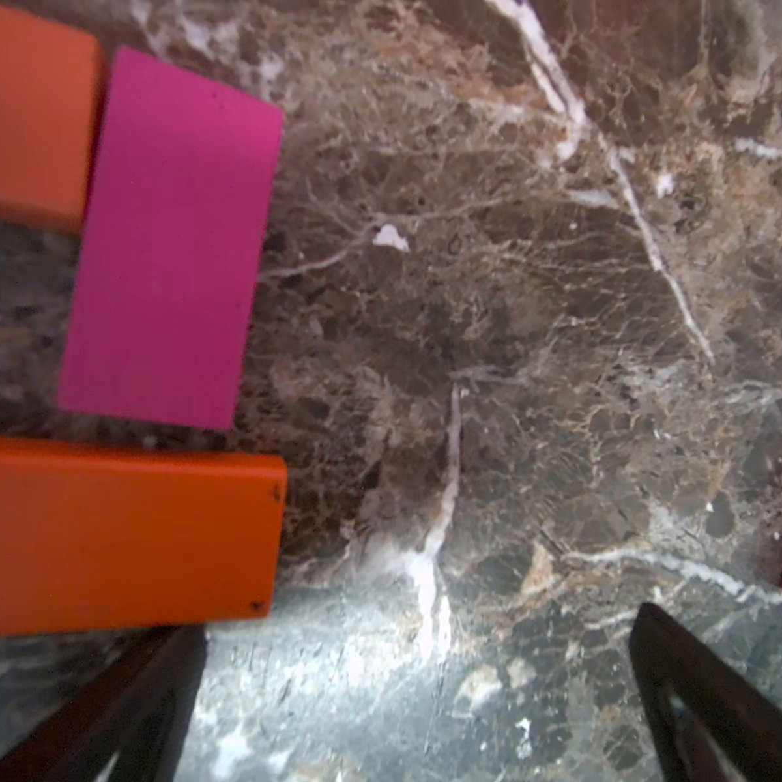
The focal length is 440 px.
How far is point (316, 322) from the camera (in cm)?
10.5
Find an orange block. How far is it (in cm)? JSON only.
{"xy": [75, 535], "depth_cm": 7.5}
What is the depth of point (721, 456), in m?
0.17
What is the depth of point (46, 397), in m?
0.09
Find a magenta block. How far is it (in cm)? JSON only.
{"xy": [169, 243], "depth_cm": 7.9}
